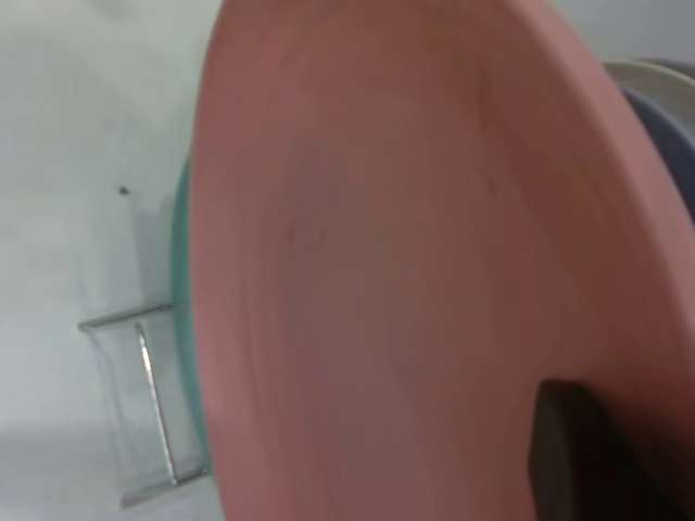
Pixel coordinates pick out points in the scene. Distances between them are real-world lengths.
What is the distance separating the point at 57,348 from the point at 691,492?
29.3cm

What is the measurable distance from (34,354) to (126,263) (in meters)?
0.06

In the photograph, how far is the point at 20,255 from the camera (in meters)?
0.32

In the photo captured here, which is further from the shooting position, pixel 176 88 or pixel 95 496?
pixel 176 88

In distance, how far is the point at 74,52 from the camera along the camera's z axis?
357 millimetres

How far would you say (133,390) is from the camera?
1.080ft

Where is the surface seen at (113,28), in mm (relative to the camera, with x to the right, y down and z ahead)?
(-127, -132, 370)

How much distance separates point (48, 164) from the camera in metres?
0.34

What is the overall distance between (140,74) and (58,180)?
0.08 meters

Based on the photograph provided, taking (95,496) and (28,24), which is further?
(28,24)

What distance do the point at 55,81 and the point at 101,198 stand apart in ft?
0.22

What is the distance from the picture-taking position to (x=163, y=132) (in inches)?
14.52

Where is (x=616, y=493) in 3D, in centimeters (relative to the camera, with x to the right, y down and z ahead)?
(3.6, 3.0, 8.8)

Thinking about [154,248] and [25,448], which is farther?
[154,248]

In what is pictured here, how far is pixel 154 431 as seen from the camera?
0.33 metres

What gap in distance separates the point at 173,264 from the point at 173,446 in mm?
92

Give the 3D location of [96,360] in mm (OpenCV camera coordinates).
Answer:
(-120, 46, 325)

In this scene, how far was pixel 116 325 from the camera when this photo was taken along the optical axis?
33.3cm

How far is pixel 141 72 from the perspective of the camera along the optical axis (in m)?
0.37

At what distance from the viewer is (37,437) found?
306mm
